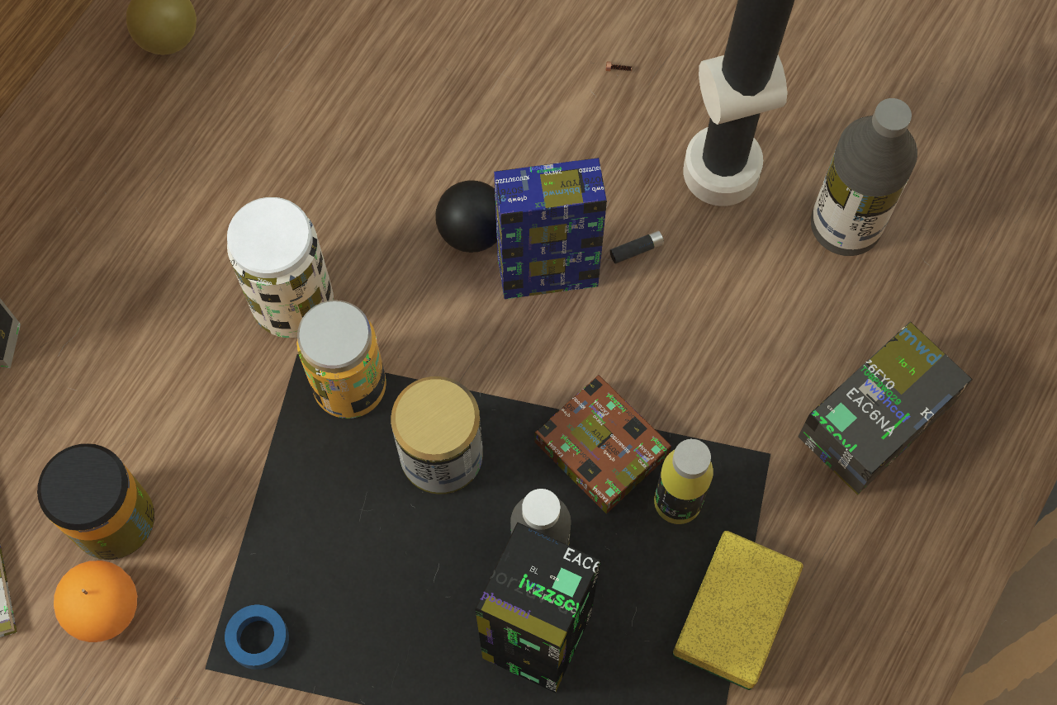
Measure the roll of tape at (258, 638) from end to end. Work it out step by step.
Actual size ~ 5.5 cm
Edges: (234, 614), (279, 659)
Size in pixels = sqrt((279 - 234)**2 + (659 - 614)**2) = 64 px
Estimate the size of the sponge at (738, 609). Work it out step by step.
Actual size ~ 11.7 cm
Edges: (712, 673), (765, 547)
Size in pixels = sqrt((765 - 712)**2 + (673 - 547)**2) = 137 px
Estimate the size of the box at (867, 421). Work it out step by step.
Actual size ~ 14.1 cm
Edges: (824, 462), (942, 351)
Size in pixels = sqrt((942 - 824)**2 + (462 - 351)**2) = 162 px
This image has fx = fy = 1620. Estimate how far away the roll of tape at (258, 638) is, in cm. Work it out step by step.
Distance = focal length * actual size / size in pixels = 1620 * 5.5 / 64 = 139.2 cm
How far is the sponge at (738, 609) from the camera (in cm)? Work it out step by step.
Distance = focal length * actual size / size in pixels = 1620 * 11.7 / 137 = 138.4 cm
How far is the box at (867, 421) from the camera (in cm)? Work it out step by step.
Distance = focal length * actual size / size in pixels = 1620 * 14.1 / 162 = 141.0 cm
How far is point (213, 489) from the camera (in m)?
1.438
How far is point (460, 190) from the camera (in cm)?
147.3
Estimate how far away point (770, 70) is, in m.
1.340
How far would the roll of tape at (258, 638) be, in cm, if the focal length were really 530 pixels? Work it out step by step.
Distance = focal length * actual size / size in pixels = 530 * 5.5 / 64 = 45.5 cm
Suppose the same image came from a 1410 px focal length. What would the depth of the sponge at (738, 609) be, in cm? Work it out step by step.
Distance = focal length * actual size / size in pixels = 1410 * 11.7 / 137 = 120.4 cm
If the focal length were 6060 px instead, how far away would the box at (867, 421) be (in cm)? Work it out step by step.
Distance = focal length * actual size / size in pixels = 6060 * 14.1 / 162 = 527.4 cm
